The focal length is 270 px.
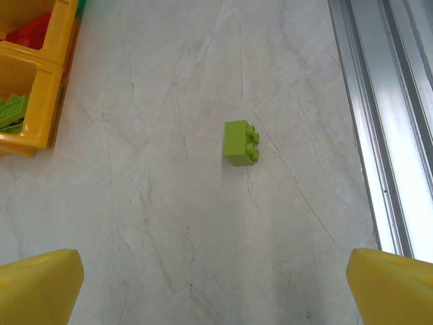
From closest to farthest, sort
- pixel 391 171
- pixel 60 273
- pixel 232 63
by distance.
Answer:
pixel 60 273, pixel 391 171, pixel 232 63

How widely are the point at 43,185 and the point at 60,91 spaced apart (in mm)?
134

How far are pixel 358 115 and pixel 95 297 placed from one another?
0.994ft

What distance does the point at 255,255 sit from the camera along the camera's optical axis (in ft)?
0.73

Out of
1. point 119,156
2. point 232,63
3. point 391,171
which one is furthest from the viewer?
point 119,156

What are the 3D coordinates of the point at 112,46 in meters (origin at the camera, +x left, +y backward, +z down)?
(0.144, -0.376, -0.167)

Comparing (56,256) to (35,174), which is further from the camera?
(35,174)

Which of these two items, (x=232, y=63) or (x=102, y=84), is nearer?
(x=232, y=63)

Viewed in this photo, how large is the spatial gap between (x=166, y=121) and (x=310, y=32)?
175 mm

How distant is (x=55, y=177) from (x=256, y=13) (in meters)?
0.32

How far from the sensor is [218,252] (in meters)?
0.23

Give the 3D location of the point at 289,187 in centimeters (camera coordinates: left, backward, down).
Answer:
(-6.6, -22.7, 2.0)

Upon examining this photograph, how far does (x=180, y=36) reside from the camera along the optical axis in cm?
32.9

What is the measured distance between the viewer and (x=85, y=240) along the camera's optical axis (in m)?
0.29

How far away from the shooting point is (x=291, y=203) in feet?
0.73

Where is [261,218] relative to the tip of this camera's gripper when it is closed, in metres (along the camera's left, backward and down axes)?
(-0.041, -0.136, 0.011)

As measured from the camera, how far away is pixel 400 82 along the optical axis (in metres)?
0.22

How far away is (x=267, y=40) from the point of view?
0.28 metres

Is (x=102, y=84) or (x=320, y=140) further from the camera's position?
(x=102, y=84)

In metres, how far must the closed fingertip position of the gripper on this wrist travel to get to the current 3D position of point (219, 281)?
0.15

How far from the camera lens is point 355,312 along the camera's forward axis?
0.599 feet

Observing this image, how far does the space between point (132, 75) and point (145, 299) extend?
10.33 inches

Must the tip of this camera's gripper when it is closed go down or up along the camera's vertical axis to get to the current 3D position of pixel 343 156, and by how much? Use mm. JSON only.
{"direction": "up", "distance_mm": 41}

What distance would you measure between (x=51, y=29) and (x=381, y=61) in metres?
0.41

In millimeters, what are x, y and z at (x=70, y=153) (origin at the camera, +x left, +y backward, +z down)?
(185, -344, -13)

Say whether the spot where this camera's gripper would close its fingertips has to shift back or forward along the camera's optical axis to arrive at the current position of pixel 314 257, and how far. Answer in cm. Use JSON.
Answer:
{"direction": "forward", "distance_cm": 11.1}

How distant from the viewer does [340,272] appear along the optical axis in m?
0.20
